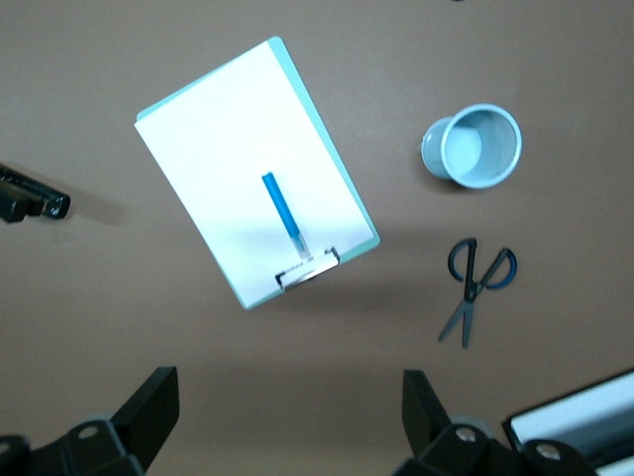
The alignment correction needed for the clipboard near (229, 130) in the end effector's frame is 10.7 cm to the left and 16.5 cm up.
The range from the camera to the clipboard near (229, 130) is 51.6 cm.
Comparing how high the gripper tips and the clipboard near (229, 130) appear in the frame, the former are lower.
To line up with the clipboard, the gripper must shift left.
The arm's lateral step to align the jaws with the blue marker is 3.3 cm to the left.
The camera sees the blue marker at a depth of 52.2 cm.
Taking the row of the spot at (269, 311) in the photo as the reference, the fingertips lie below it.
